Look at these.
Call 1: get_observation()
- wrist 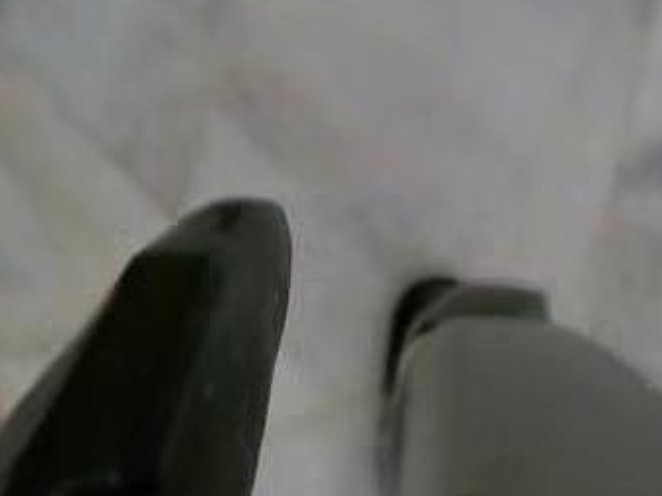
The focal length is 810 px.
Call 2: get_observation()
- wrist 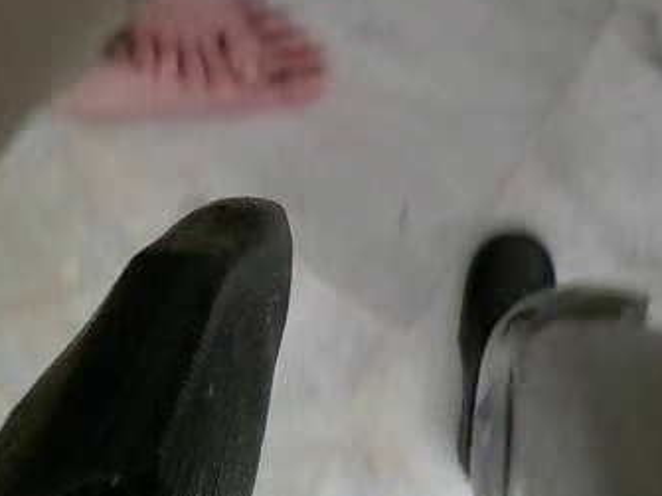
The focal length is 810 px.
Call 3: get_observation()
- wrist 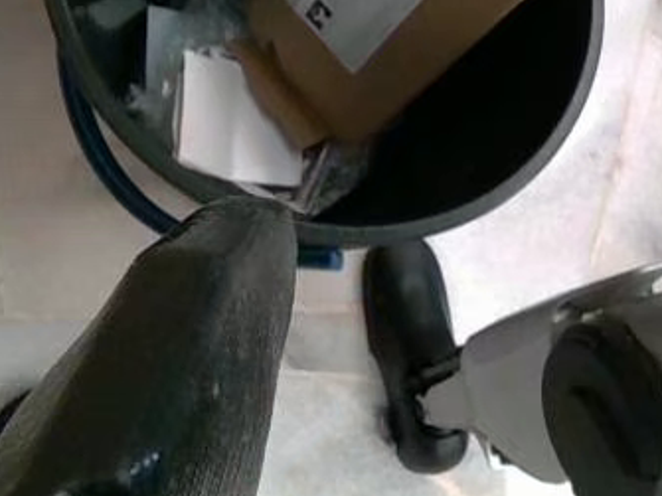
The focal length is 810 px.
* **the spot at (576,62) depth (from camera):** 43.5 cm
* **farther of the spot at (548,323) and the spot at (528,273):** the spot at (528,273)
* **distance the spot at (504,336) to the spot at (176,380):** 37.2 cm
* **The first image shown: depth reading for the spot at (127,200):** 66.2 cm
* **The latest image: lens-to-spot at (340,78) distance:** 56.0 cm
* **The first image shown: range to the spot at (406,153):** 62.8 cm
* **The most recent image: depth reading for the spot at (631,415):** 29.7 cm
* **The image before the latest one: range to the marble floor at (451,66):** 61.0 cm
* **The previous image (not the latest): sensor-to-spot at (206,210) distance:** 9.4 cm
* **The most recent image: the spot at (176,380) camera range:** 6.5 cm
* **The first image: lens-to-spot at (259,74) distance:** 64.3 cm
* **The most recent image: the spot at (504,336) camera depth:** 42.1 cm
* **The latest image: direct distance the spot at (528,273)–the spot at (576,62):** 29.6 cm
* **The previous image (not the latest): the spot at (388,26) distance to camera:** 61.5 cm
